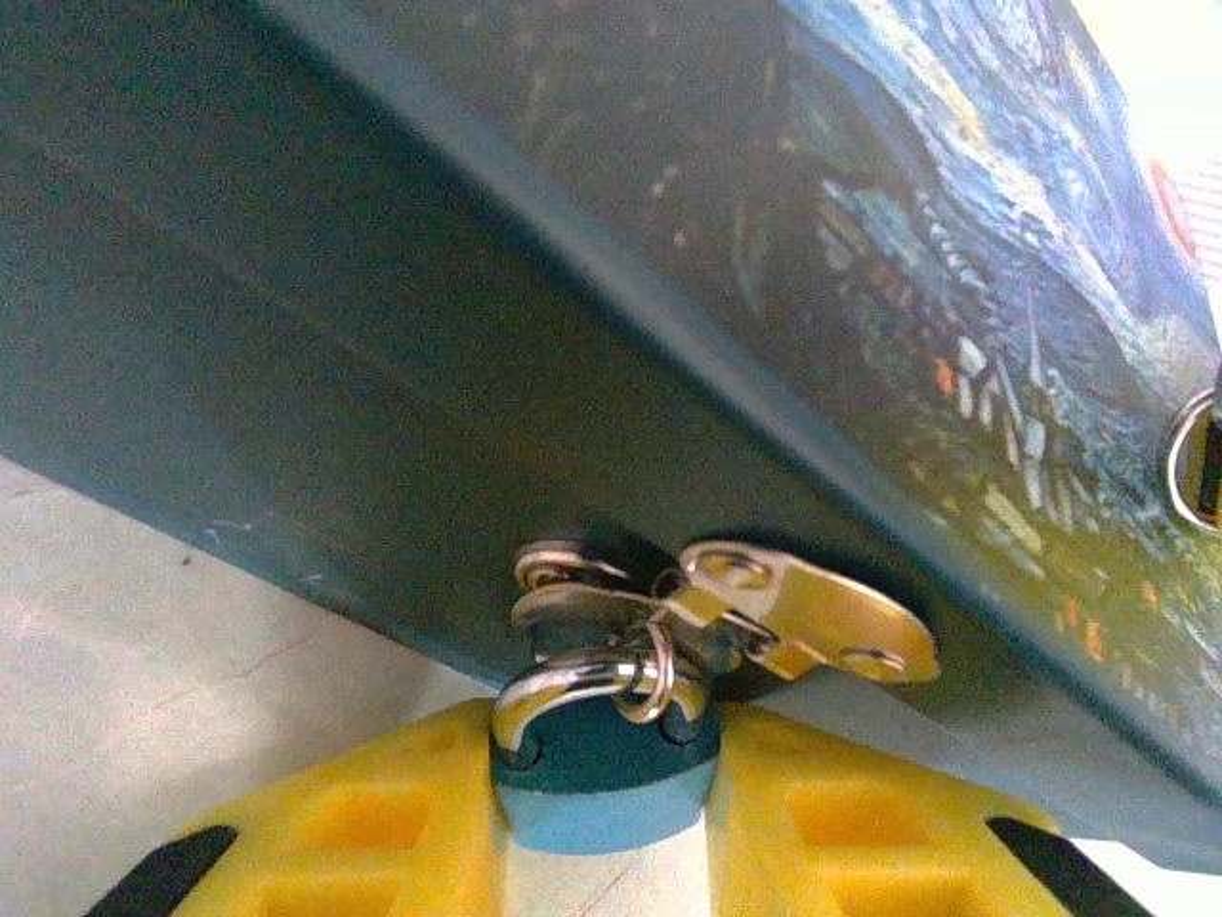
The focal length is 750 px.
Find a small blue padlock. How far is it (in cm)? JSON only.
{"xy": [600, 772], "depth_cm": 7.5}
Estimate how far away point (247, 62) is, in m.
0.031
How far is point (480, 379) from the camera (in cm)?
4.3
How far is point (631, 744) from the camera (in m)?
0.077
